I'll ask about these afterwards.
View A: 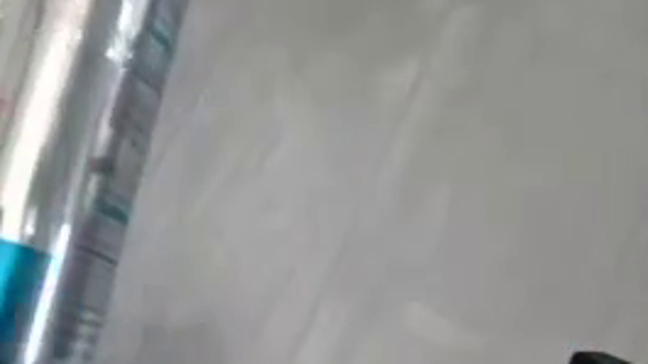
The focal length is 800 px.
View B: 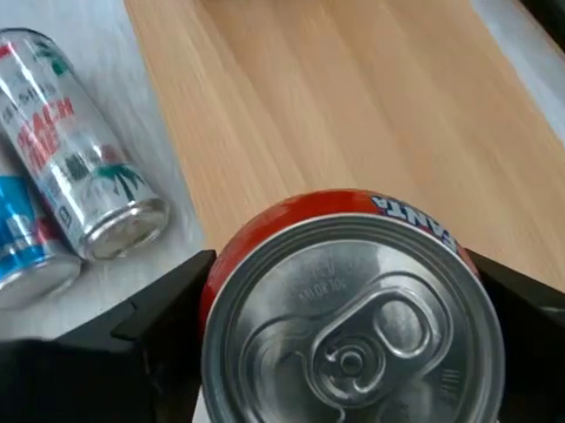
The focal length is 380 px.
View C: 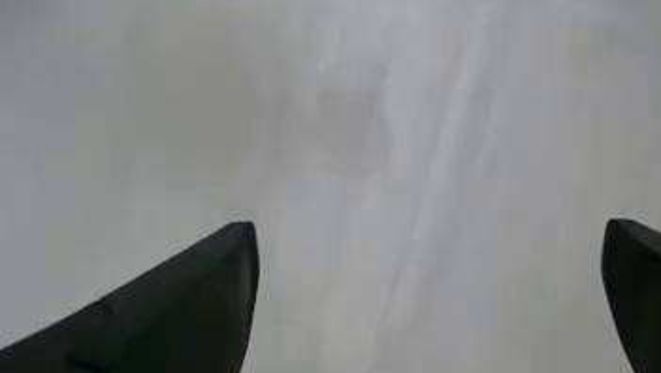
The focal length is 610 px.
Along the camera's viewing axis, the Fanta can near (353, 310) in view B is 7 cm out.
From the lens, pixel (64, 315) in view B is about 26 cm away.
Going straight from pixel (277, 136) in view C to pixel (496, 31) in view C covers 9 cm.
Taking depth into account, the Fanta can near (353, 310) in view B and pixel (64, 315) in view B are 25 cm apart.
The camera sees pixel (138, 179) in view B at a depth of 22 cm.
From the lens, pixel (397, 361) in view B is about 7 cm away.
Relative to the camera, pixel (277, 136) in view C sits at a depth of 22 cm.
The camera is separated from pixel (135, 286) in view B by 26 cm.
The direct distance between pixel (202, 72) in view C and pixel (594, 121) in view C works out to 15 cm.
